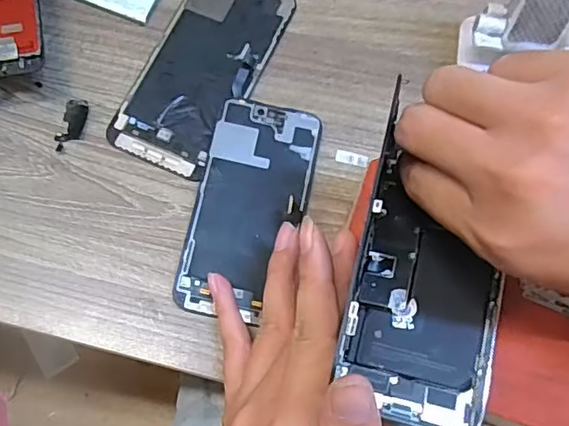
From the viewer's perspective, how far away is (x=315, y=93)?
377mm

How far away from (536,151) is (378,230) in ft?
0.331

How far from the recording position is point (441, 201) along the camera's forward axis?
24.3 centimetres

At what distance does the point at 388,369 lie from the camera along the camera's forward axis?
272 mm

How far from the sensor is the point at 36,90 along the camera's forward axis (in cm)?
35.4

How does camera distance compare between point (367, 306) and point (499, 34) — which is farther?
point (499, 34)

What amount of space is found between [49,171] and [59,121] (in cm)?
3.6

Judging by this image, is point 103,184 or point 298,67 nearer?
point 103,184

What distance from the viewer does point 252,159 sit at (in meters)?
0.349

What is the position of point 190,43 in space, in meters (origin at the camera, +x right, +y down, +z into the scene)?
(-0.066, -0.117, 0.378)

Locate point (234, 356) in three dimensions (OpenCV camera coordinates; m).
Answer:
(-0.028, 0.079, 0.289)

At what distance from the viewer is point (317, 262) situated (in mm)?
248

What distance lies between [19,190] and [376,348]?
0.237 meters

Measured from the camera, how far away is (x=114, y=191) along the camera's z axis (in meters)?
0.337

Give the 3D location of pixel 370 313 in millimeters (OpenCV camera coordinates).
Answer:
(43, 52, 281)

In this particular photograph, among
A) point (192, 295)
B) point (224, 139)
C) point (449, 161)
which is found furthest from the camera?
point (224, 139)

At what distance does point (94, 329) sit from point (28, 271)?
5.6 cm

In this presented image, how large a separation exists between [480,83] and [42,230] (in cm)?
25.3

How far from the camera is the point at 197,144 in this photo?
1.153 ft

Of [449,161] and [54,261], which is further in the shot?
[54,261]

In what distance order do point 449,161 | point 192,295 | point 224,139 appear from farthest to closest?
point 224,139
point 192,295
point 449,161

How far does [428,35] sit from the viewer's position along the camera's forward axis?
1.309 ft
